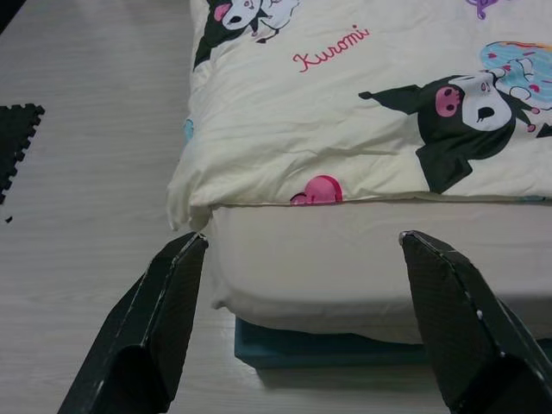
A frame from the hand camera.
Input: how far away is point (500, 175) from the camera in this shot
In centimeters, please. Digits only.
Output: 43
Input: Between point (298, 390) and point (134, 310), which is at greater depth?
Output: point (298, 390)
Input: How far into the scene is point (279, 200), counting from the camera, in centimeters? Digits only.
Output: 46
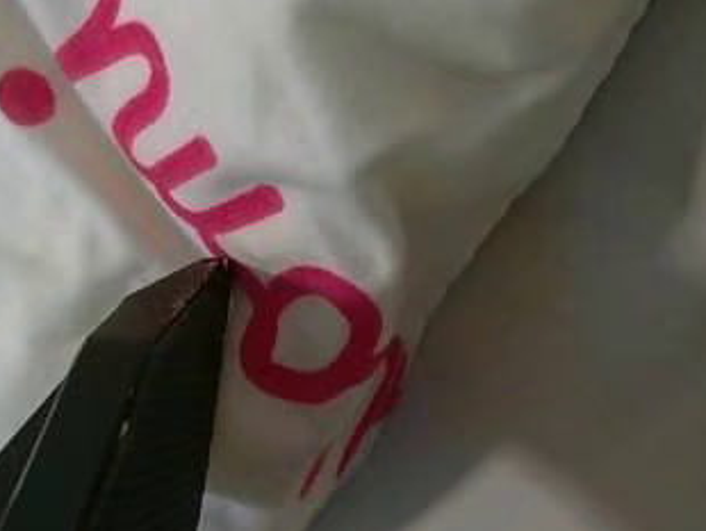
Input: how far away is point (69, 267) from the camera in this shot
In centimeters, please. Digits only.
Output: 11
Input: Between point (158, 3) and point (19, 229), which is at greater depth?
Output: point (19, 229)
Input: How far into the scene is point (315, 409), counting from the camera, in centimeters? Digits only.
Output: 11
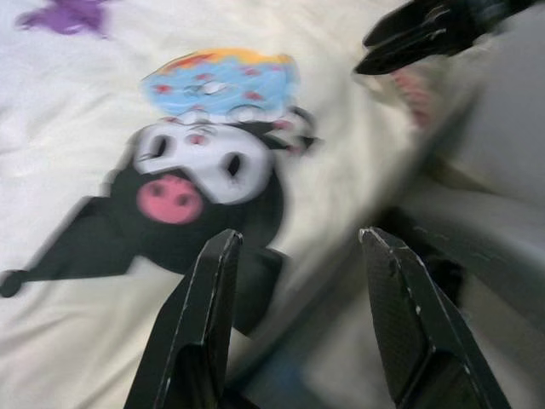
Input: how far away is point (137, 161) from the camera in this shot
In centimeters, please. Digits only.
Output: 29
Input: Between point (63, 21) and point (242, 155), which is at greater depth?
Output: point (63, 21)
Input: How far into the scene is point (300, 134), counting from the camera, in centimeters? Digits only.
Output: 34
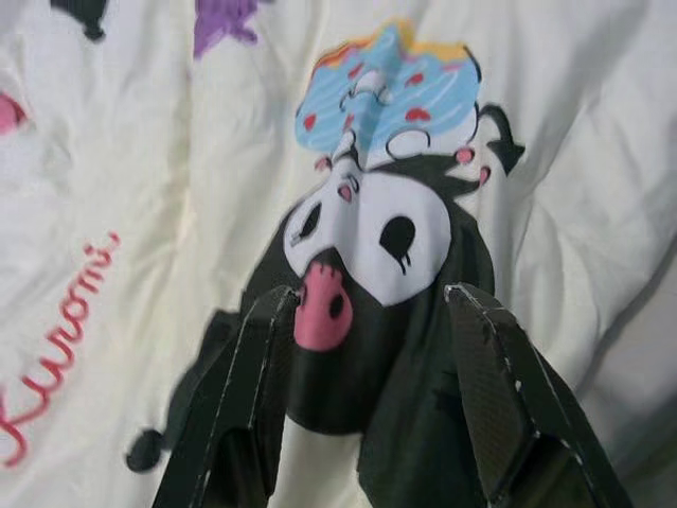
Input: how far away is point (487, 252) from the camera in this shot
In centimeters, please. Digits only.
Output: 22
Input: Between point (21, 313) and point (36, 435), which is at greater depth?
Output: point (21, 313)
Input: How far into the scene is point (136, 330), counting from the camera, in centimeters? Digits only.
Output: 26
